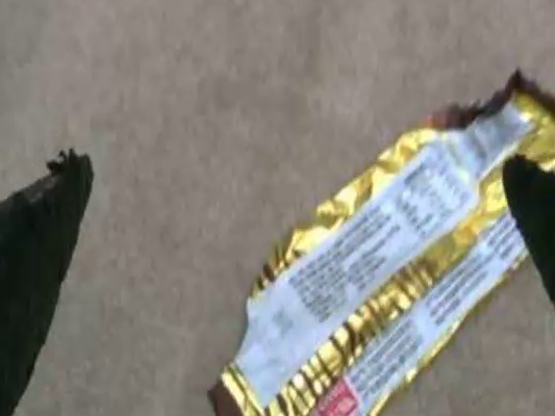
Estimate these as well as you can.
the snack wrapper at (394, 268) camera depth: 223 mm.
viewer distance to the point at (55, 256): 104 mm.
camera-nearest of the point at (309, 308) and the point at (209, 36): The point at (309, 308).
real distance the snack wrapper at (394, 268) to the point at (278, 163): 68 mm.
